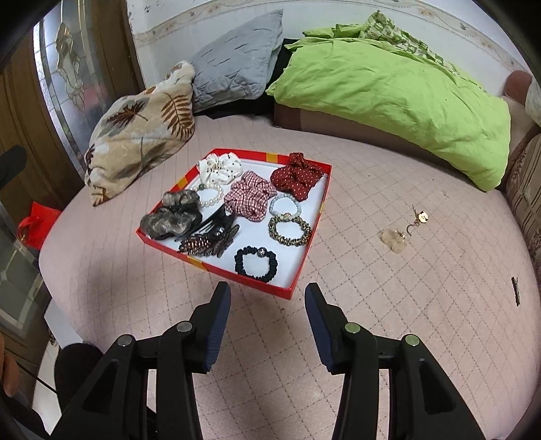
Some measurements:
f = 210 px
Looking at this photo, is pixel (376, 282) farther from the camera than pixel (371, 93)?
Nope
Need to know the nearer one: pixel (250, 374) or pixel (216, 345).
pixel (216, 345)
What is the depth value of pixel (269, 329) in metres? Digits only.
0.218
